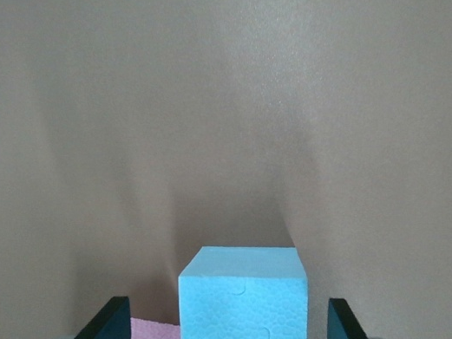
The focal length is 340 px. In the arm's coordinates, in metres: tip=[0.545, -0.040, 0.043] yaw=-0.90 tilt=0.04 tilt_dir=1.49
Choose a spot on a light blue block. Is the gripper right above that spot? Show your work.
Light blue block: pixel (242, 294)
Spot straight below the gripper: (228, 317)
Gap right in the picture ~ 0.007 m
Gap up in the picture ~ 0.016 m
Picture right, in the arm's axes = (cos(yaw), sin(yaw)) = (cos(-0.90), sin(-0.90)) = (0.622, -0.783)
Picture up, in the arm's axes = (-sin(yaw), cos(yaw)) = (0.783, 0.622)
Move = gap right * picture right + gap up * picture up = 0.007 * (0.622, -0.783) + 0.016 * (0.783, 0.622) = (0.017, 0.004) m
New position = tip + move = (0.545, -0.040) + (0.017, 0.004) = (0.562, -0.036) m
Distance to move = sqrt(0.017**2 + 0.004**2) = 0.017 m
Lined up (within 0.02 m)? 0.017 < 0.02, so yes
